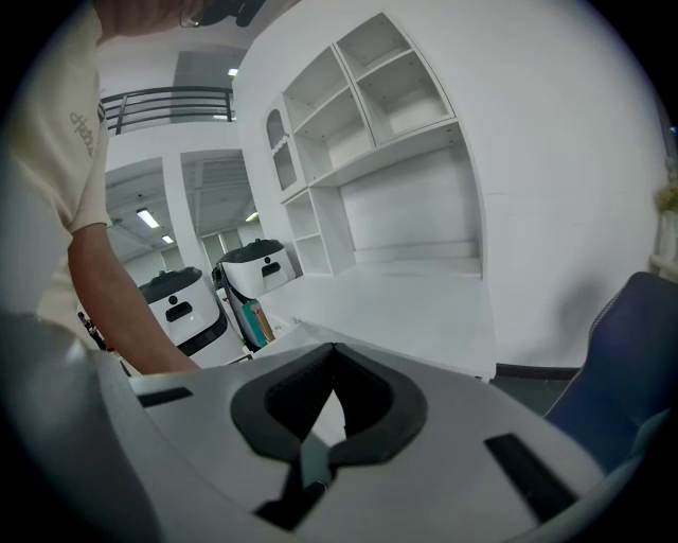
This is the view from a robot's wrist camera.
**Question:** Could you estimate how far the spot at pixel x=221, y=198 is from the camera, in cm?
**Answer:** 333.4

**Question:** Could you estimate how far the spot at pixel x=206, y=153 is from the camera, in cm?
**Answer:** 142.7

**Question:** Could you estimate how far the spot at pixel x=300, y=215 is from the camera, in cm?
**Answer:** 108.1

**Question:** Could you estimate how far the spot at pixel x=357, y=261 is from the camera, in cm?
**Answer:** 105.2

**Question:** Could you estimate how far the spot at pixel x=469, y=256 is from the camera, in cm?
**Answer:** 60.0

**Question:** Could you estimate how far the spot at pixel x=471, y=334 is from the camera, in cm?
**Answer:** 26.7

